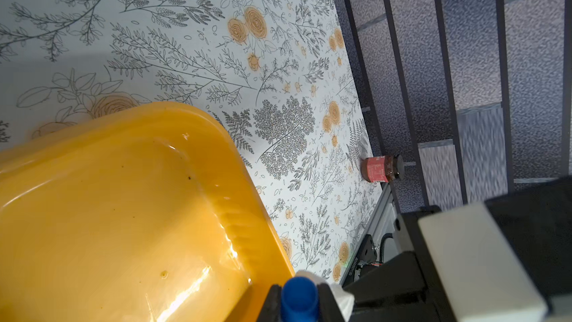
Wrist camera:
**Question:** What length does the jar at (379, 168) have in cm?
**Answer:** 9.1 cm

**Question:** Which is nearest the camera out of the blue cap at (300, 310) and the jar at (379, 168)?
**Answer:** The blue cap

**Question:** What's the grasp width for the jar at (379, 168) in cm?
**Answer:** 5.3 cm

